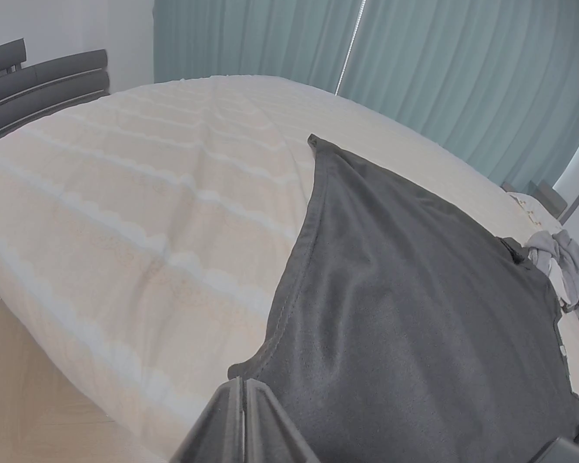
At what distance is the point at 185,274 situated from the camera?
0.137 meters

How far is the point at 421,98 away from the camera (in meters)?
1.292

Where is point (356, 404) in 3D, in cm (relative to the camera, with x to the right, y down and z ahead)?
(4.4, 9.8, 10.8)

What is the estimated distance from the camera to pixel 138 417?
79 millimetres

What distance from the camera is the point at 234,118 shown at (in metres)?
0.393

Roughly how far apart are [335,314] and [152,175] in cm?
21.1

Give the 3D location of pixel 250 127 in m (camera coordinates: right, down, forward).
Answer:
(-0.060, -0.177, 0.368)

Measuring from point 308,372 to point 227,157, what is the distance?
24.4 centimetres

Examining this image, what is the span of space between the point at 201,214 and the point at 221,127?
22.2 cm

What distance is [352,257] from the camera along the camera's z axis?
195 mm

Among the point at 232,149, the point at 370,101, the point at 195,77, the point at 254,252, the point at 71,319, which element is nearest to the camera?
the point at 71,319

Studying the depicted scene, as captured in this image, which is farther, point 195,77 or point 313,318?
point 195,77

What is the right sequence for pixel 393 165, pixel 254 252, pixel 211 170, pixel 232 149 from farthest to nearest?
pixel 393 165
pixel 232 149
pixel 211 170
pixel 254 252

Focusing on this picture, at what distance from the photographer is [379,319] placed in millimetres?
153

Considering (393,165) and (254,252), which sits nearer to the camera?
(254,252)

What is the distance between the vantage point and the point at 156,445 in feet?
0.256

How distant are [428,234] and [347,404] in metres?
0.240

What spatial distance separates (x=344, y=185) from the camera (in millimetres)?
286

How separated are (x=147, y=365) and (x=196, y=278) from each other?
63mm

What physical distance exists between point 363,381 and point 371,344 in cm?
2.6

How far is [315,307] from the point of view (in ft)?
0.477

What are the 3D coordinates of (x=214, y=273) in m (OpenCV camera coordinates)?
(-0.051, 0.028, 0.145)
